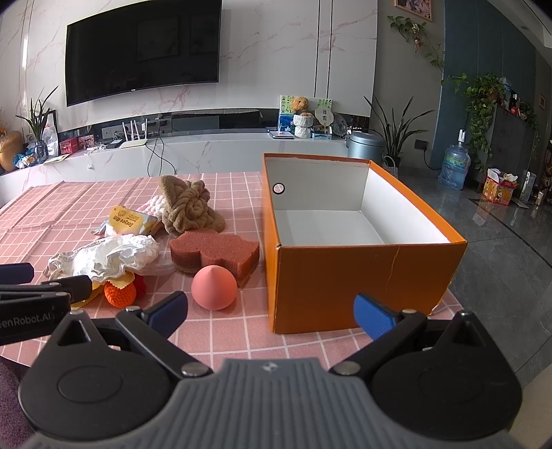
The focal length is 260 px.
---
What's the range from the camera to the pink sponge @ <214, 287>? 0.26 metres
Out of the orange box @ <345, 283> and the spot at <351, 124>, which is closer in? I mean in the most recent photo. the orange box @ <345, 283>
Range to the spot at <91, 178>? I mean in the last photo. 1.50 metres
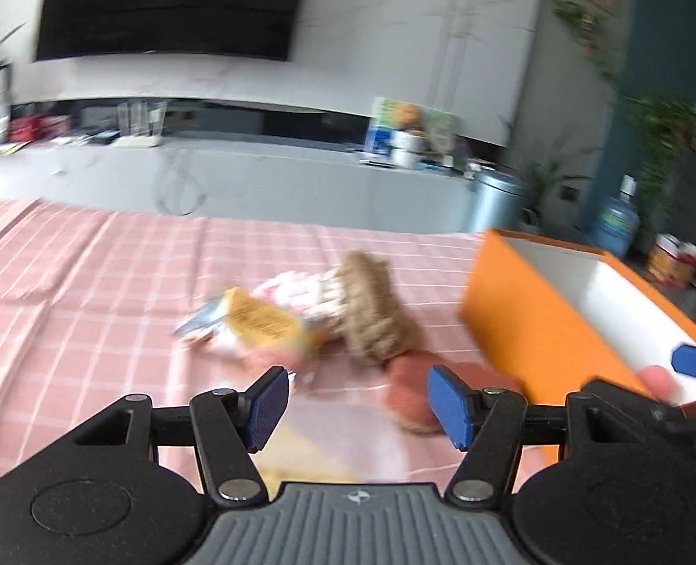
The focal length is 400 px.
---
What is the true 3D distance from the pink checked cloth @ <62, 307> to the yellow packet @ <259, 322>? 0.23 metres
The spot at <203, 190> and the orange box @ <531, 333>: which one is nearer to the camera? the orange box @ <531, 333>
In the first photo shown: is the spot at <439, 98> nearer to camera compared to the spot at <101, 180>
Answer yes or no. no
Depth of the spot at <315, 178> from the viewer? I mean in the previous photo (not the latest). 0.47 metres
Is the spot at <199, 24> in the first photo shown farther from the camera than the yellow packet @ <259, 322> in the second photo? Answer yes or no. yes
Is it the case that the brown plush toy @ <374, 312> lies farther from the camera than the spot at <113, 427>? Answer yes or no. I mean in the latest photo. yes
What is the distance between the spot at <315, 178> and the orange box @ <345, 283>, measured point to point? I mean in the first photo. 0.29 metres
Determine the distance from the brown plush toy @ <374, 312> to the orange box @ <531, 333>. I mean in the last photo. 0.15 metres
